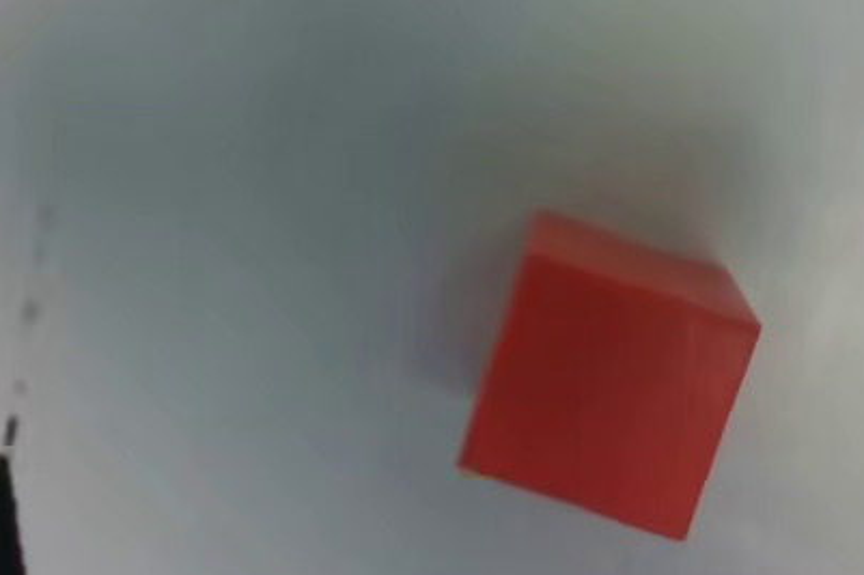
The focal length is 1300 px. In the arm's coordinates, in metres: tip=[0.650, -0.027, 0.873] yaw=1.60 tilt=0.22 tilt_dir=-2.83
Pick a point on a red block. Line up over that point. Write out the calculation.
Red block: at (625, 341)
Where the gripper would land: (546, 239)
Gap right in the picture ≈ 0.014 m
Gap up in the picture ≈ -0.015 m
Picture right, in the arm's axes = (cos(yaw), sin(yaw)) = (cos(1.60), sin(1.60)) = (-0.029, 1.000)
Picture up, in the arm's axes = (-sin(yaw), cos(yaw)) = (-1.000, -0.029)
Move = gap right × picture right + gap up × picture up = 0.014 × (-0.029, 1.000) + (-0.015) × (-1.000, -0.029) = (0.015, 0.014) m
Target = tip + move = (0.650, -0.027) + (0.015, 0.014) = (0.665, -0.013) m
Distance to move = √(0.015² + 0.014²) = 0.021 m
Lined up already (within 0.02 m)? 0.021 ≥ 0.02, so no
